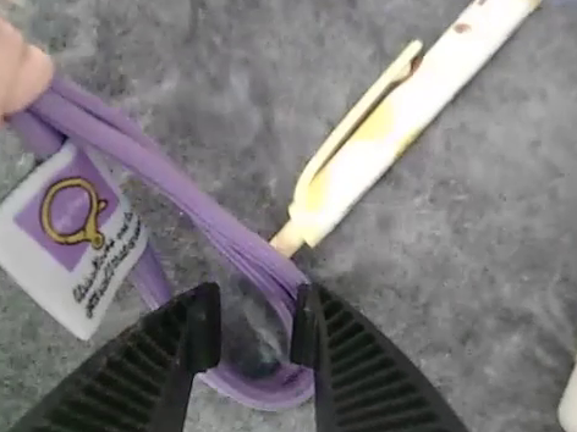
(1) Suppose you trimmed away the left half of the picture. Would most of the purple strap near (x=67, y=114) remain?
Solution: no
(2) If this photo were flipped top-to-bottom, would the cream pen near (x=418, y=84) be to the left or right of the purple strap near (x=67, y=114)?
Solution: right
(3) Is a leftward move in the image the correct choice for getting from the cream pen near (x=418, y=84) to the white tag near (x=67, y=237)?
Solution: yes
